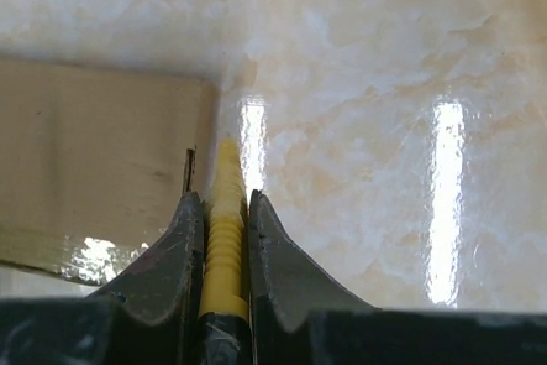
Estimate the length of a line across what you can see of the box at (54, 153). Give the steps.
True size ≈ 13.1 cm
Opposite edges: (42, 270), (64, 66)
Apparent size = √((64 − 42)² + (270 − 66)²) = 205 px
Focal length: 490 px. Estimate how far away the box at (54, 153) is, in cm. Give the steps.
Distance from the camera = focal length × true size ÷ apparent size = 490 × 13.1 ÷ 205 = 31.3 cm
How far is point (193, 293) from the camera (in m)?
0.089
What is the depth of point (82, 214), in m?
0.302
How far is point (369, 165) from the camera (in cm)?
30.2
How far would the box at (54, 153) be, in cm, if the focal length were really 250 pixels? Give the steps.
Distance from the camera = focal length × true size ÷ apparent size = 250 × 13.1 ÷ 205 = 16.0 cm
